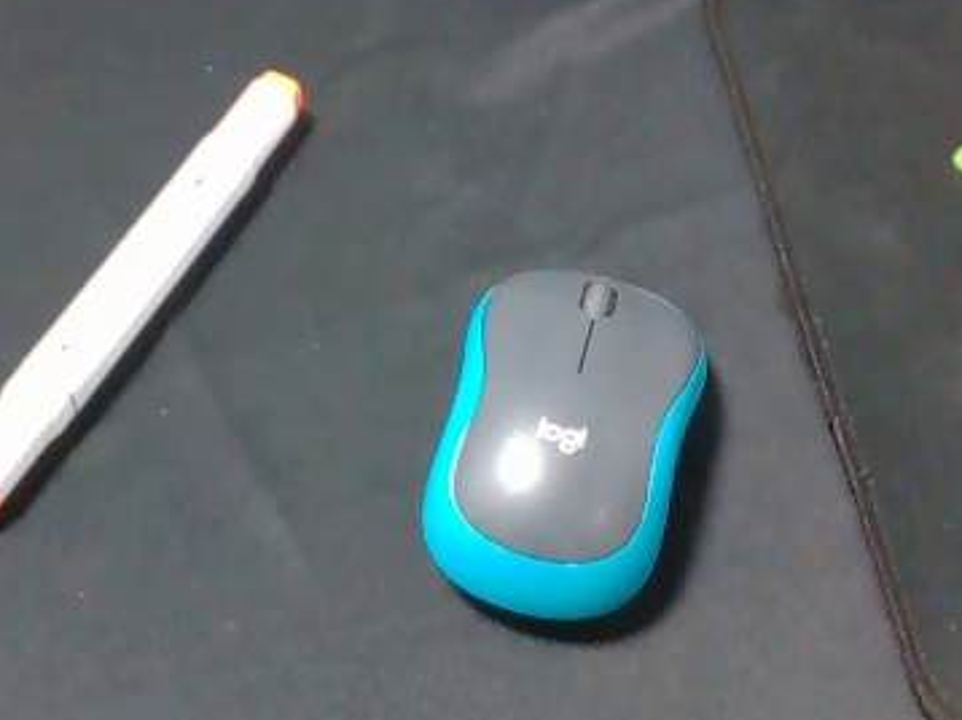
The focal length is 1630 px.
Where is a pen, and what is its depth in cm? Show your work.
Pixel: (119, 296)
Edge pixels: (95, 273), (151, 318)
Size in the image = √((151 − 95)² + (318 − 273)²) = 72 px
True size ≈ 1.9 cm
Distance = focal length × true size ÷ size in the image = 1630 × 1.9 ÷ 72 = 43.0 cm
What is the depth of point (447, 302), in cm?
42.9
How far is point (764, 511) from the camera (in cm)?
39.7
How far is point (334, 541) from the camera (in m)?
0.392
